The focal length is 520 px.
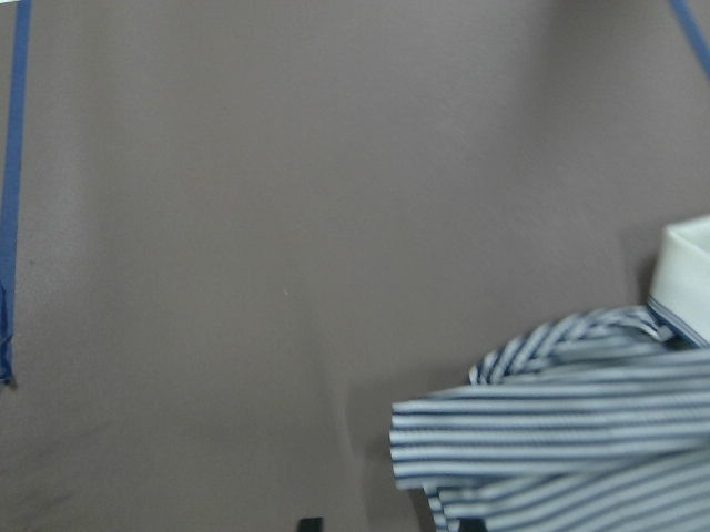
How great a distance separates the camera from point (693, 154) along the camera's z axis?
300 millimetres

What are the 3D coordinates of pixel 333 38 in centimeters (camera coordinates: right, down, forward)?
(-1.4, -14.9, 33.3)

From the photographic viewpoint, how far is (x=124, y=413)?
0.832 ft

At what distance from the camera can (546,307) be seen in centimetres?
27.0

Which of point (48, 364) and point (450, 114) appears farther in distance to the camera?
point (450, 114)

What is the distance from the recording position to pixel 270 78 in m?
0.32

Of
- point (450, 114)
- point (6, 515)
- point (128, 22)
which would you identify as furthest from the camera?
point (128, 22)

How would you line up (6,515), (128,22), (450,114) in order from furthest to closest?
(128,22) > (450,114) > (6,515)

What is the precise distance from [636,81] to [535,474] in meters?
0.24

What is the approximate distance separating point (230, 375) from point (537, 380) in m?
0.15

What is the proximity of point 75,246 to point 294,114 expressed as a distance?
145 millimetres

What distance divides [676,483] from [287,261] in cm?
21.0

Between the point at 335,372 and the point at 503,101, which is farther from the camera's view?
the point at 503,101

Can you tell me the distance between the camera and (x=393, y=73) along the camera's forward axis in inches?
12.69

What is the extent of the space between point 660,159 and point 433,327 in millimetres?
170

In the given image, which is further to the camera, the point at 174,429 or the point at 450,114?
the point at 450,114

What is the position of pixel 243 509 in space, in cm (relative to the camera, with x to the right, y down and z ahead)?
(-5.2, 11.1, 23.9)

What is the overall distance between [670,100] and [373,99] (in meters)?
0.18

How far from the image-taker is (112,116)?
1.027 ft

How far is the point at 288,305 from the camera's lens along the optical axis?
0.891 feet

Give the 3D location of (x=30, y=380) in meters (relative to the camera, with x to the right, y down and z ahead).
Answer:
(-0.164, 0.056, 0.259)

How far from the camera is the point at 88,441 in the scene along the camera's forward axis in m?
0.25

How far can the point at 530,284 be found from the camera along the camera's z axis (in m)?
0.28
